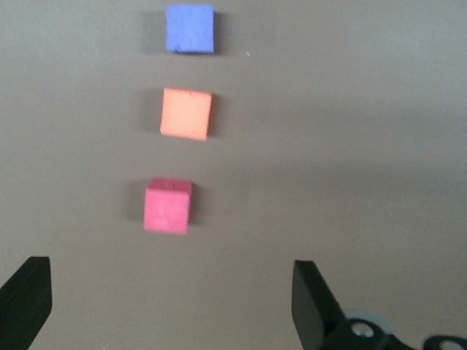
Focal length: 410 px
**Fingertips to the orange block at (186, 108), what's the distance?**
roughly 0.388 meters

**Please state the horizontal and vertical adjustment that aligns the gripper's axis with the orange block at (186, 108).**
left 0.005 meters / up 0.055 meters

